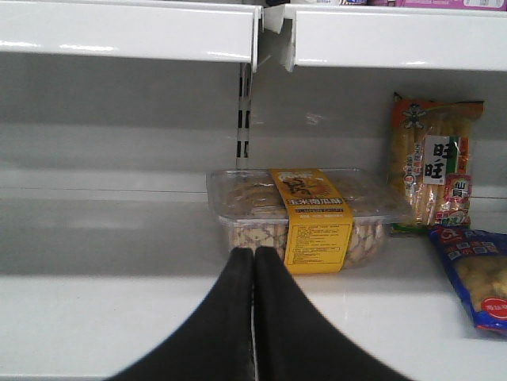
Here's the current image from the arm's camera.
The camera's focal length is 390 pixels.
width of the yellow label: 0.07 m
